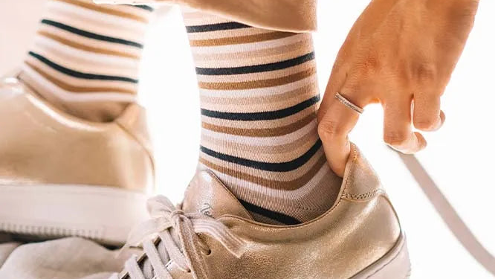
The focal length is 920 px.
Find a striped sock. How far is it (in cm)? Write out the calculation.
Position in the image: (261, 117)
Edge pixels: (225, 21), (299, 222)
Span in pixels = sqrt((299 - 225)**2 + (222 - 21)**2) = 214 px
Physical span ~ 14.2 cm
Depth = focal length * physical span / span in pixels = 920 * 14.2 / 214 = 61.0 cm
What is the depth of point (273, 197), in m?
0.621
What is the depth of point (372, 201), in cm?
63.6
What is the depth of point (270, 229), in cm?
60.3
